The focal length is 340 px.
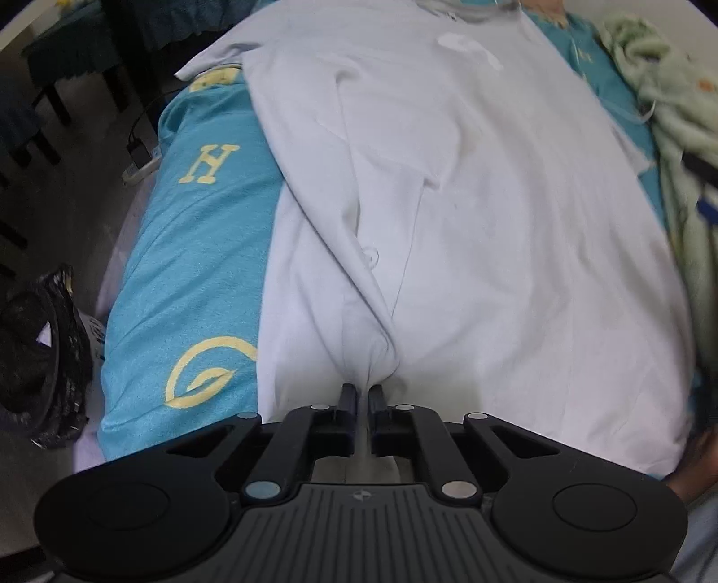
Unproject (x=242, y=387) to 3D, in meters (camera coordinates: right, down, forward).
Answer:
(-0.070, 0.044, 0.186)

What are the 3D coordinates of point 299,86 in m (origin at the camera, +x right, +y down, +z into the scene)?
(-0.056, -0.203, 0.247)

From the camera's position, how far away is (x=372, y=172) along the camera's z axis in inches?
8.78

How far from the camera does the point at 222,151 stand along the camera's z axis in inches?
9.62

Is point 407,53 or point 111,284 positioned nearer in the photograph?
point 407,53

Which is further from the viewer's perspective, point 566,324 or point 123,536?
point 566,324

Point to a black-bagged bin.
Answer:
(36, 350)

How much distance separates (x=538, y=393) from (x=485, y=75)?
1.062 ft

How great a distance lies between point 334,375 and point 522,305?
0.124 metres

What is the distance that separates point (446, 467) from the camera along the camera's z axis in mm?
67

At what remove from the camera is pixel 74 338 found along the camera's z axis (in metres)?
0.331

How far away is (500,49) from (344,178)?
0.350 meters

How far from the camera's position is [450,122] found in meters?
0.255

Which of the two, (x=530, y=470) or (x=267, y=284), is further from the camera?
(x=267, y=284)

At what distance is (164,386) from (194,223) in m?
0.118

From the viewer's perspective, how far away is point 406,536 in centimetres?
4.8

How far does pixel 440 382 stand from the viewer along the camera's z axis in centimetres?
17.0

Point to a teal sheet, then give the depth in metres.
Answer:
[198, 251], 0.211 metres

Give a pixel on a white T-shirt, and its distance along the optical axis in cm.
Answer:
(494, 215), 22.5 cm

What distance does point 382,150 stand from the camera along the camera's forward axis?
23.4 centimetres
